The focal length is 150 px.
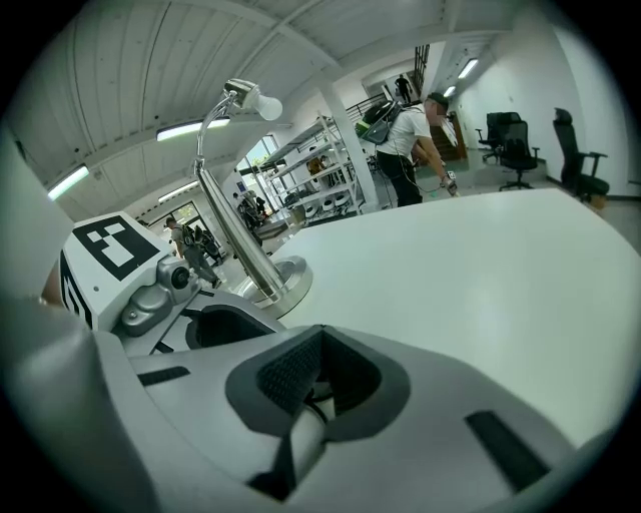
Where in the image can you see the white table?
[480, 271]

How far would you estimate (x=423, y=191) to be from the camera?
243.7 cm

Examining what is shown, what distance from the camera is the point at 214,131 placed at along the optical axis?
7.379 ft

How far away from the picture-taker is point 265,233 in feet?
15.868

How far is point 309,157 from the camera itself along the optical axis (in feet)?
9.436

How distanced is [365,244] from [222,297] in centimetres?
24.8

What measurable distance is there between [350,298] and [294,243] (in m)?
0.327

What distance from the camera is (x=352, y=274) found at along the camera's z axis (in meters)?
0.232

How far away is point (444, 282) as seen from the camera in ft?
0.473

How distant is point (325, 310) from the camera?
7.53 inches

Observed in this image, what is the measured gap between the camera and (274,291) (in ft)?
0.736

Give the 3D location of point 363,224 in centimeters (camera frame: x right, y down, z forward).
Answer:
(10.2, -7.2, 37.5)

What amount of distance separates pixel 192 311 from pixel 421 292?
0.225 m

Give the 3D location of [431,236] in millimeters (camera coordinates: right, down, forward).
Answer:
(179, -27, 218)

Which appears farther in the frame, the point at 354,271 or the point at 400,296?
the point at 354,271

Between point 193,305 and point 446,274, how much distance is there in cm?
26.3

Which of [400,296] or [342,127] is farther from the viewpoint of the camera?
[342,127]

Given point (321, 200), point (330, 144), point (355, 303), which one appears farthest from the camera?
point (321, 200)
